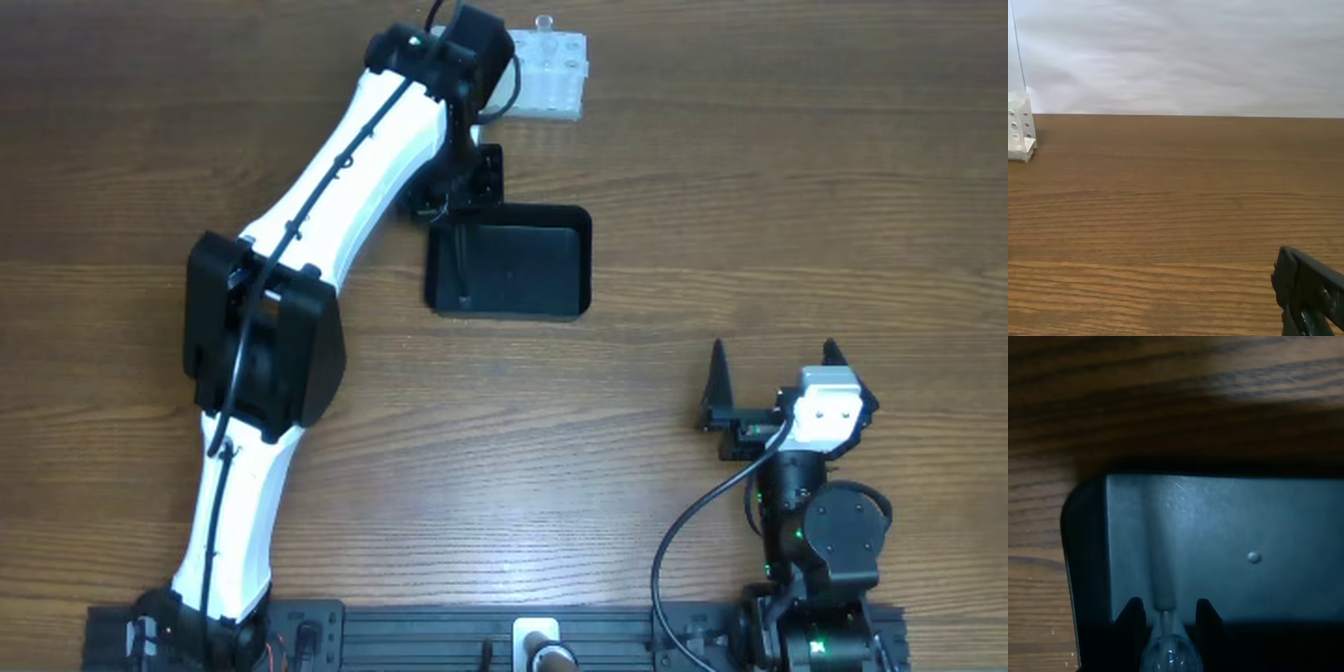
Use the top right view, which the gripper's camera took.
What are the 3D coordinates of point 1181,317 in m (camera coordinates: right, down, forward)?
(0.004, 0.126, 0.258)

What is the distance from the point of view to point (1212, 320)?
0.855ft

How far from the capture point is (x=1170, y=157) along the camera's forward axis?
0.486 metres

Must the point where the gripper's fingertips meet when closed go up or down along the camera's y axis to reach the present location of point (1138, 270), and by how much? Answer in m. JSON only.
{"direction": "down", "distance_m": 0.070}

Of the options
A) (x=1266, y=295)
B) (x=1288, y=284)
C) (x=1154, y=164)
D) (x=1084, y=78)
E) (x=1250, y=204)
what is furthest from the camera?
(x=1084, y=78)

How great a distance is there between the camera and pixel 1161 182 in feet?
1.391

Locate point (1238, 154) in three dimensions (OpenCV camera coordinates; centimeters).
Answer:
(9.6, -2.2, 51.0)

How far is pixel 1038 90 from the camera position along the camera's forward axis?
0.567 metres

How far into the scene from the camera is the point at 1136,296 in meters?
0.269

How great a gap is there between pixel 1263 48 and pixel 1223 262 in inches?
16.58

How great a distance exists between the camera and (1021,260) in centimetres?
28.3

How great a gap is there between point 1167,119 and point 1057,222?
33.8cm

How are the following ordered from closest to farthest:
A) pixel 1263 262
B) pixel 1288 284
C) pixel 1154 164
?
pixel 1288 284
pixel 1263 262
pixel 1154 164

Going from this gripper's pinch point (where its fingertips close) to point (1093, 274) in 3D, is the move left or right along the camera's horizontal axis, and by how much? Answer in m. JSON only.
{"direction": "left", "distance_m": 0.064}

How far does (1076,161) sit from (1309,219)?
0.322 metres

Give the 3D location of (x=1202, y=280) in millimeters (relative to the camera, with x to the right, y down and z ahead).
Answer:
(24, 107, 294)

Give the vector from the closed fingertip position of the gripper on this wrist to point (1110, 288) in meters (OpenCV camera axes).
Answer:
(-0.045, 0.081, 0.176)

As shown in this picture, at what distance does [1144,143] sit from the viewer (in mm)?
518

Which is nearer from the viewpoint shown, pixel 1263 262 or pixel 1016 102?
pixel 1263 262

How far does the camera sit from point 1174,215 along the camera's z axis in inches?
14.50

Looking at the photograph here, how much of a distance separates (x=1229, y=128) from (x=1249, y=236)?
28.7 centimetres

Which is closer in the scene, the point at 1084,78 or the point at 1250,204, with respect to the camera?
the point at 1250,204

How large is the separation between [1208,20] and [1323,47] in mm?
213

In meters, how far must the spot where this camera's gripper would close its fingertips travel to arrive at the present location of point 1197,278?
0.215

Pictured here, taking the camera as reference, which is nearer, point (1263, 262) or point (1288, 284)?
point (1288, 284)

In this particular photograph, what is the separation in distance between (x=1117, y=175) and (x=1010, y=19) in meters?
0.350

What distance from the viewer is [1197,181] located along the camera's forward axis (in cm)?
43.5
